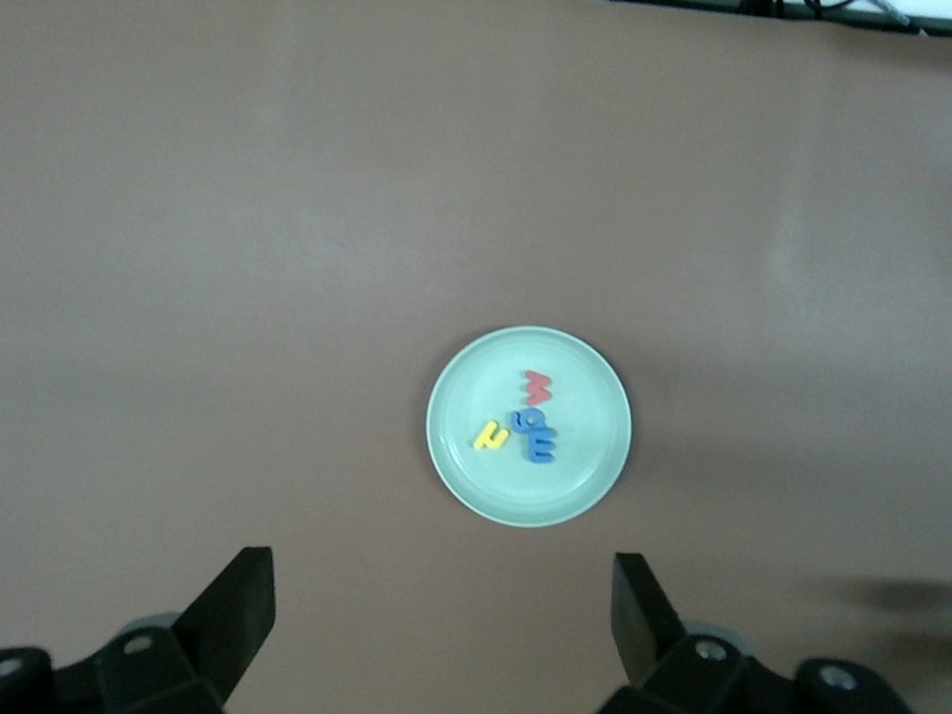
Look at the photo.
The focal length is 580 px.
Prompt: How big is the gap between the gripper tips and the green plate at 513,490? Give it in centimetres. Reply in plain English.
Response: Measured at the fingertips, my distance to the green plate at 513,490 is 43.6 centimetres.

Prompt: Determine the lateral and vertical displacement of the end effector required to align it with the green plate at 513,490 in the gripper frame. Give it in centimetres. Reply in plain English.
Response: In gripper coordinates, pointing the fingers straight at the green plate at 513,490 calls for a shift of 4.4 centimetres right and 10.5 centimetres down.

